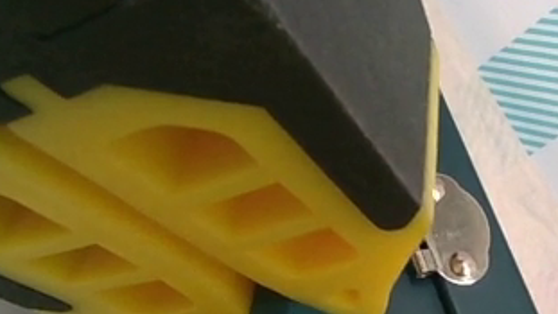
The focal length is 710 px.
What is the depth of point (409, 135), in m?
0.07
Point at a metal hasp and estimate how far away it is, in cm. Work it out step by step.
Location: (454, 252)
Opposite edges: (445, 279), (470, 196)
Apparent span = √((470 - 445)² + (279 - 196)²) = 87 px
Physical span ≈ 1.7 cm
Distance = focal length × physical span / apparent span = 710 × 1.7 / 87 = 13.9 cm
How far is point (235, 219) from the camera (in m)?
0.07
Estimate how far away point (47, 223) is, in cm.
7.3
